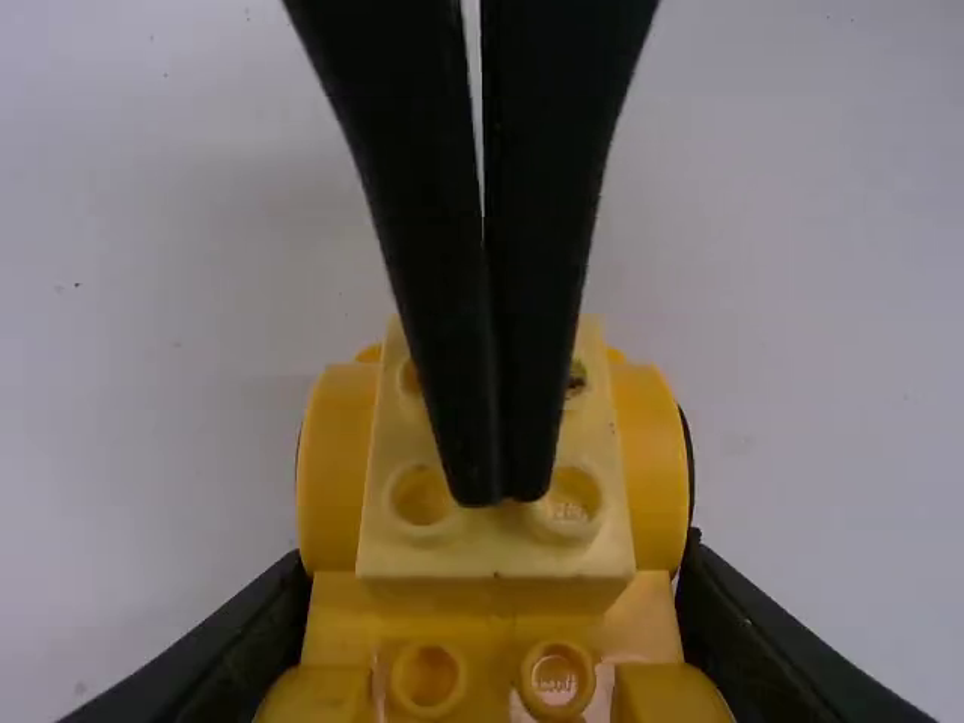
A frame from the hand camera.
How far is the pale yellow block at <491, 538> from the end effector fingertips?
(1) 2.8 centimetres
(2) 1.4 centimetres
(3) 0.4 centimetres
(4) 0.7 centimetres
1
